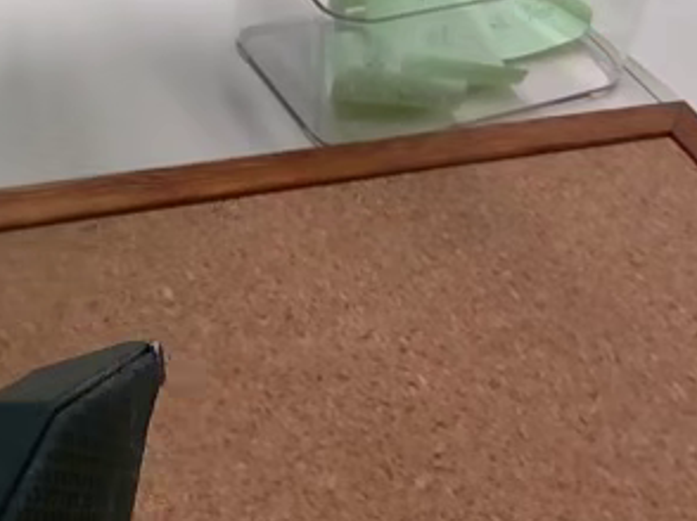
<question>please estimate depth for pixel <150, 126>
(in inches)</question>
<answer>~13.2 in.</answer>
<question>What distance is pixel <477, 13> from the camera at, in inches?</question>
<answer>~14.3 in.</answer>
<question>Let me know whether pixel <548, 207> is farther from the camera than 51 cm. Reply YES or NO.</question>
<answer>NO.</answer>
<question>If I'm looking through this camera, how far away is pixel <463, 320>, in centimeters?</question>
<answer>~26.9 cm.</answer>
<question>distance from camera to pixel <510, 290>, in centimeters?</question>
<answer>~28.1 cm.</answer>
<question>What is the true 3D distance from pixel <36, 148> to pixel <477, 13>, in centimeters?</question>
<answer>~17.2 cm.</answer>
